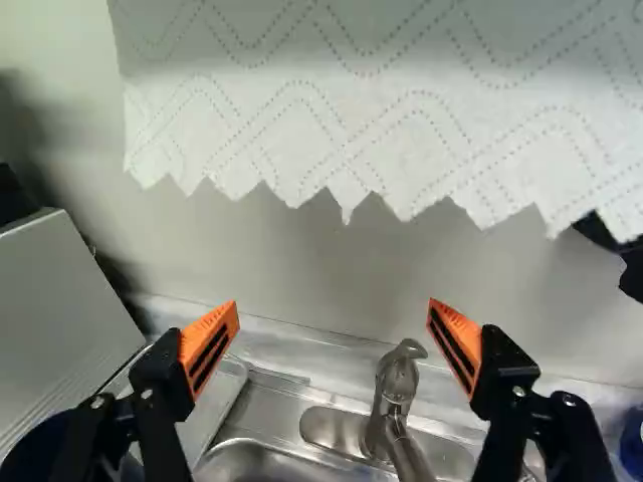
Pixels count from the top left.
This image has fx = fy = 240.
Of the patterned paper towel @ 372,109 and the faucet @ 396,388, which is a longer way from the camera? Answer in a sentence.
Comparing the patterned paper towel @ 372,109 with the faucet @ 396,388, the object at greater depth is the faucet.
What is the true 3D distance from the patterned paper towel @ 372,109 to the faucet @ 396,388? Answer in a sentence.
The faucet @ 396,388 lies at a distance from the patterned paper towel @ 372,109 of about 27.5 cm.
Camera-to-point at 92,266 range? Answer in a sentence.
Seen from the camera, the point at 92,266 lies at a depth of 37.5 cm.
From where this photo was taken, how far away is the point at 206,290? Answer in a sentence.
The point at 206,290 is at a depth of 45.9 cm.
